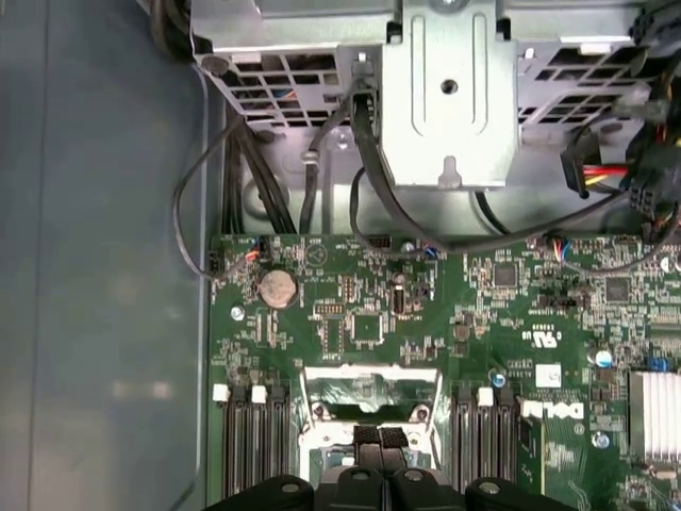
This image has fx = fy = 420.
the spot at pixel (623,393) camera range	219 millimeters
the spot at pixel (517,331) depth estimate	224 millimeters
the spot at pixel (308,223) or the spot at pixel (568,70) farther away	The spot at pixel (308,223)
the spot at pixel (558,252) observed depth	206 millimeters
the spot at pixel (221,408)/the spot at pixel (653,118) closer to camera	The spot at pixel (653,118)
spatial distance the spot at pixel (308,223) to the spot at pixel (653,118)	167 millimeters
